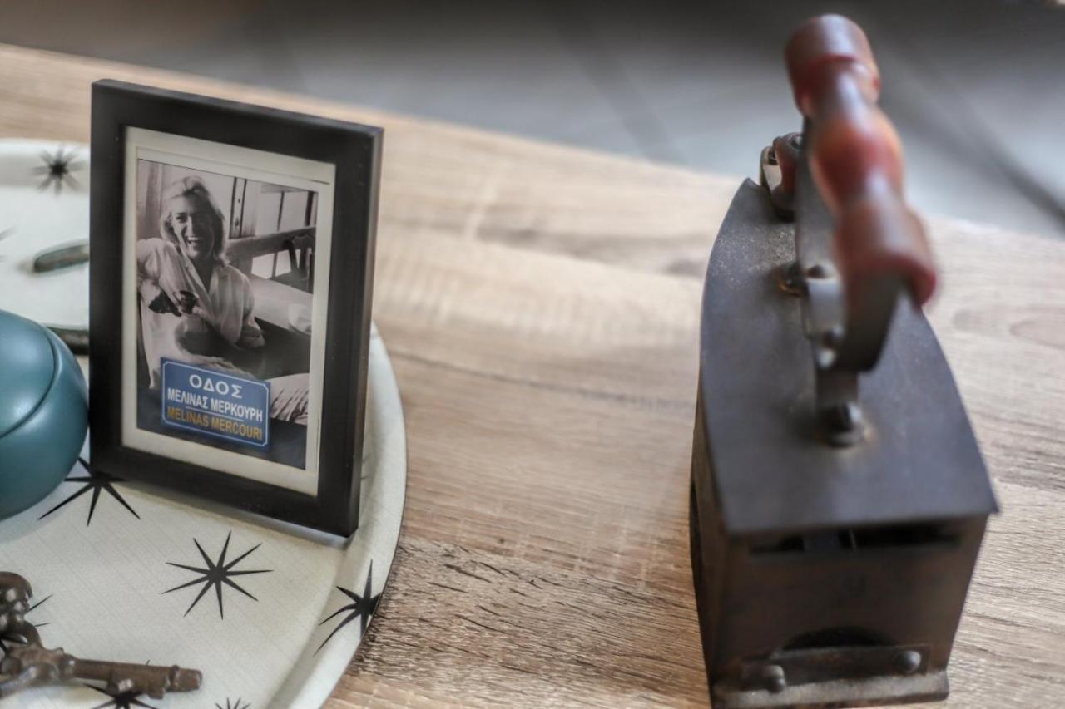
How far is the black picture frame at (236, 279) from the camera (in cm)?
56.8
